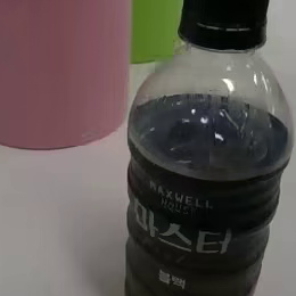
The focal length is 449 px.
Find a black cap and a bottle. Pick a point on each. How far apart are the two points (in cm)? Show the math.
Black cap: pixel (225, 5), depth ≈ 14.5 cm
Bottle: pixel (206, 168), depth ≈ 16.2 cm
Offset across the image ≈ 5.4 cm
Depth offset = 16.2 - 14.5 = 1.7 cm
Distance = √(offset across the image² + depth offset²) = √(5.4² + 1.7²) = 5.7 cm
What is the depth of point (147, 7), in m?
0.504
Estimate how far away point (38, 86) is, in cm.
35.0
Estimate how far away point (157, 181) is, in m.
0.173
